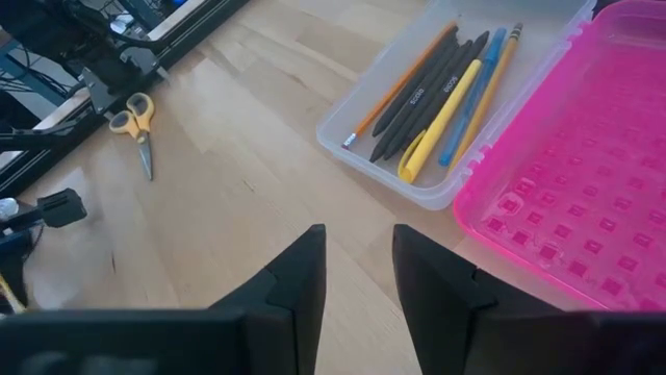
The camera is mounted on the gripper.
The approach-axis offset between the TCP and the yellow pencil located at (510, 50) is 227 millimeters.
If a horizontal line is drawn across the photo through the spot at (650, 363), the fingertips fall above it.
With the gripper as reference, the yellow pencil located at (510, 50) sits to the right.
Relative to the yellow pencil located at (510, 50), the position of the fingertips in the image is lower.
